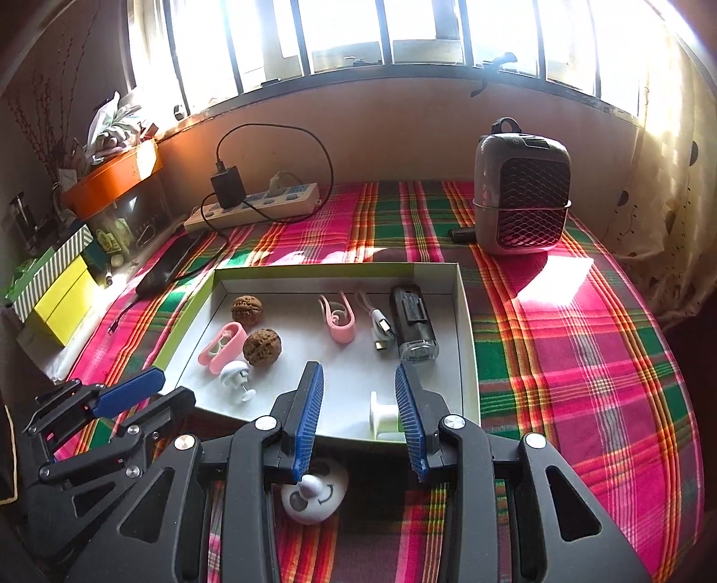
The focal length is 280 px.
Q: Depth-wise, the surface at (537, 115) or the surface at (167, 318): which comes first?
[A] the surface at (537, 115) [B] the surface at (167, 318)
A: B
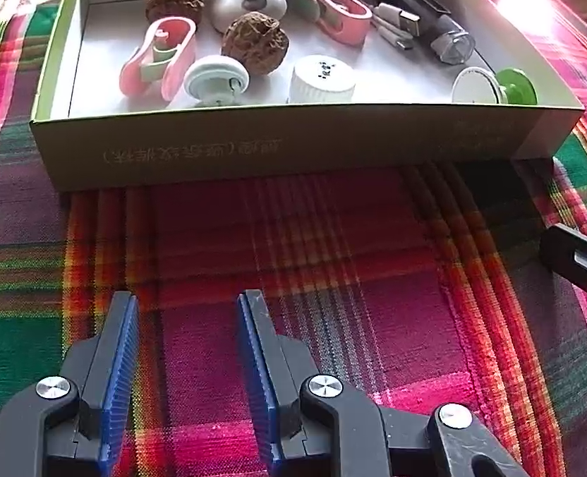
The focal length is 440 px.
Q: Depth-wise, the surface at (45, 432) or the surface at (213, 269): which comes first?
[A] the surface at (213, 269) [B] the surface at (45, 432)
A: B
